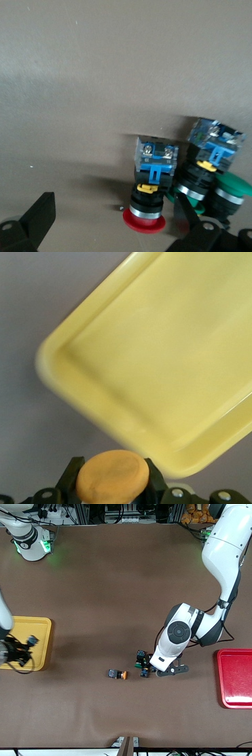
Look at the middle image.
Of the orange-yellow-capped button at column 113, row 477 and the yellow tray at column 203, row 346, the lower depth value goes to the orange-yellow-capped button.
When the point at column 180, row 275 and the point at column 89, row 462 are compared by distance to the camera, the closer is the point at column 89, row 462.
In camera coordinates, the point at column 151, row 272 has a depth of 26.3 centimetres.
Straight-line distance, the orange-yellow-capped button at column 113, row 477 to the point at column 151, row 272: 20.6 centimetres.
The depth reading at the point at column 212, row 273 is 27.2 centimetres.
